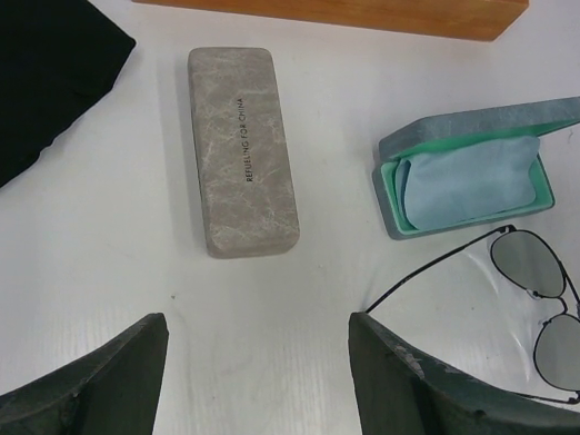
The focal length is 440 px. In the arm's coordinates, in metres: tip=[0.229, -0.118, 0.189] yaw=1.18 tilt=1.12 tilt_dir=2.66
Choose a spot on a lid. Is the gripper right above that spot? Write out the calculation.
Lid: pixel (453, 130)
Where the gripper would land: (211, 347)
Offset right in the picture ≈ 0.156 m
Offset up in the picture ≈ 0.142 m
Picture right, in the arm's axes = (cos(yaw), sin(yaw)) = (cos(1.18), sin(1.18)) = (0.381, 0.925)
Picture up, in the arm's axes = (-sin(yaw), cos(yaw)) = (-0.925, 0.381)
Move = offset right · picture right + offset up · picture up = 0.156 · (0.381, 0.925) + 0.142 · (-0.925, 0.381) = (-0.072, 0.198) m
Goal = tip + move = (0.229, -0.118) + (-0.072, 0.198) = (0.157, 0.080) m
Length of the move = √((-0.072)² + 0.198²) = 0.211 m
Lined up (within 0.02 m)? 0.211 ≥ 0.02, so no
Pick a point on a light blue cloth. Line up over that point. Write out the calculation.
Light blue cloth: pixel (479, 180)
Where the gripper would land: (211, 347)
Offset right in the picture ≈ 0.231 m
Offset up in the picture ≈ 0.144 m
Picture right, in the arm's axes = (cos(yaw), sin(yaw)) = (cos(1.18), sin(1.18)) = (0.381, 0.925)
Picture up, in the arm's axes = (-sin(yaw), cos(yaw)) = (-0.925, 0.381)
Move = offset right · picture right + offset up · picture up = 0.231 · (0.381, 0.925) + 0.144 · (-0.925, 0.381) = (-0.045, 0.269) m
Goal = tip + move = (0.229, -0.118) + (-0.045, 0.269) = (0.184, 0.151) m
Length of the move = √((-0.045)² + 0.269²) = 0.273 m
Lined up to begin with (within 0.02 m)? 0.273 ≥ 0.02, so no
